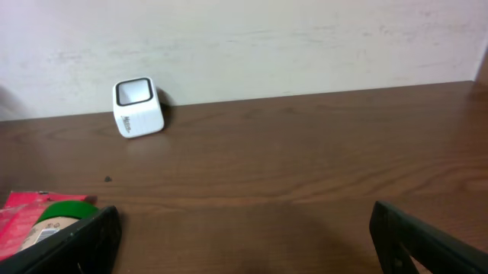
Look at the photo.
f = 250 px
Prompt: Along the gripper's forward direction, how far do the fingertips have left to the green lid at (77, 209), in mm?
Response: Close to 124 mm.

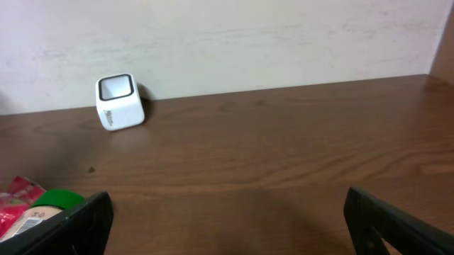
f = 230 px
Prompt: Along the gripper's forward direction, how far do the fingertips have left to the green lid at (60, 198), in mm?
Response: Close to 120 mm.

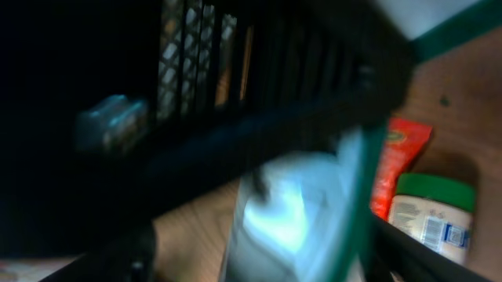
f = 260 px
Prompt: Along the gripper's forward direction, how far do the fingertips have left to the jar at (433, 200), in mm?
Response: Close to 123 mm.

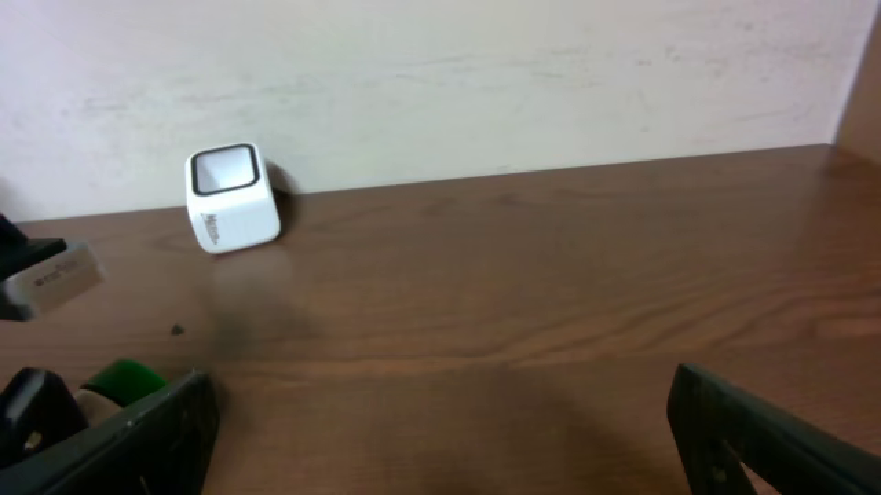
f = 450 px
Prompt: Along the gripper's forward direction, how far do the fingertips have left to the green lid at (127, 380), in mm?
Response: Close to 124 mm.

